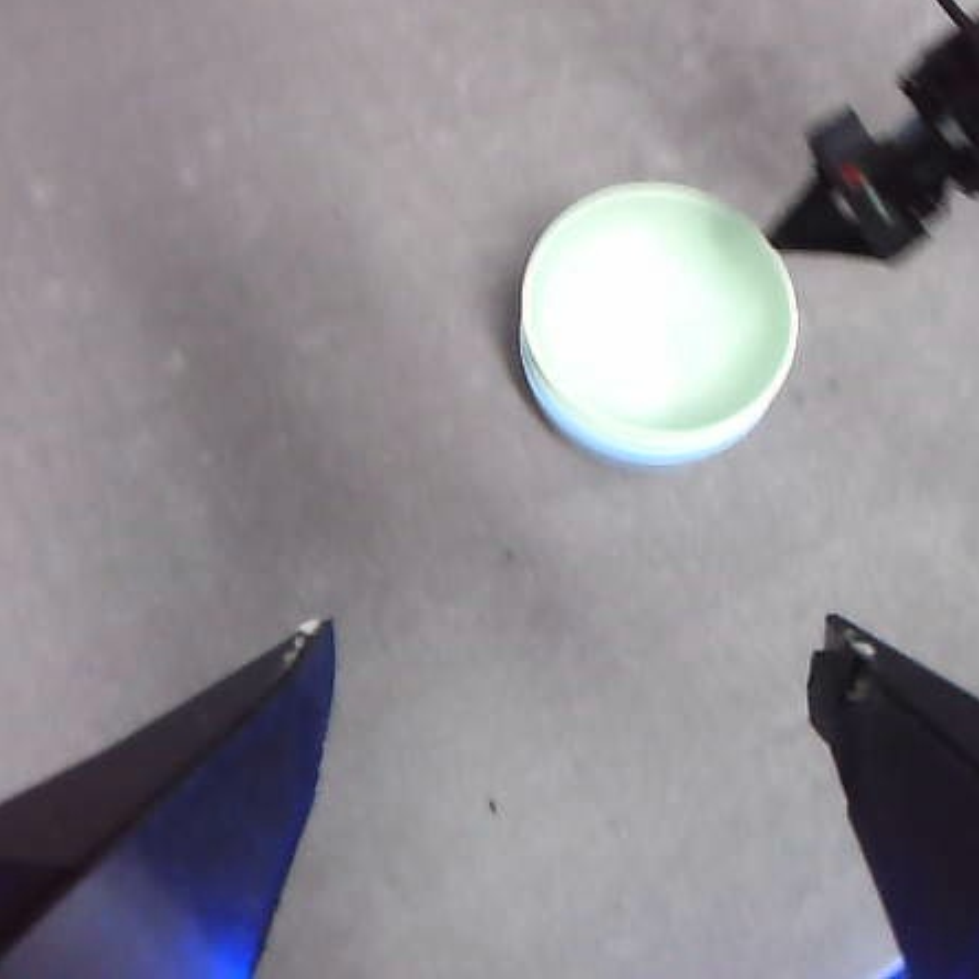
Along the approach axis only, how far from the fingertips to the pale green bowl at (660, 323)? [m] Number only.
0.436

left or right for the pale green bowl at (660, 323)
right

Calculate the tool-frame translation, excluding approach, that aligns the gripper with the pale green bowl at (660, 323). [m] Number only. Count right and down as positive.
0.047, 0.057

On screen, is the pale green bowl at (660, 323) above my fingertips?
yes

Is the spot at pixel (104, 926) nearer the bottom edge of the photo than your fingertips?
yes

